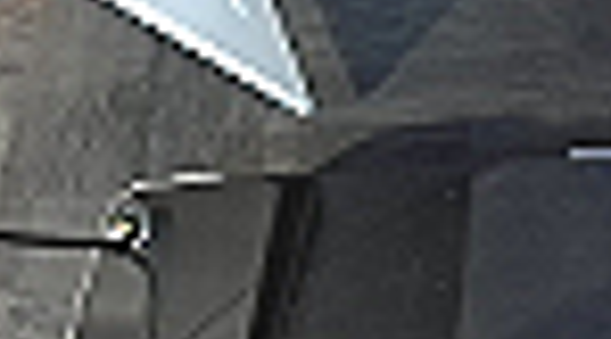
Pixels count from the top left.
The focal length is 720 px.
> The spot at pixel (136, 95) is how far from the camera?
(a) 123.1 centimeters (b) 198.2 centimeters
a
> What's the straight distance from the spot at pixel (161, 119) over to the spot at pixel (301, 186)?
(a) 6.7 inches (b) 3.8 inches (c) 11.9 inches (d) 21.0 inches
d
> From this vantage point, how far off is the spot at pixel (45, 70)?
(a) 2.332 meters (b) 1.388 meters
b
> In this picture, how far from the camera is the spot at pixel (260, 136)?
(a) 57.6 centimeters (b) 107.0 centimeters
b
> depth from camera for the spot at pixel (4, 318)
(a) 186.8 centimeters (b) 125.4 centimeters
b
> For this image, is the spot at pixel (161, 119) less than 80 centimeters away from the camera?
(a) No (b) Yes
a
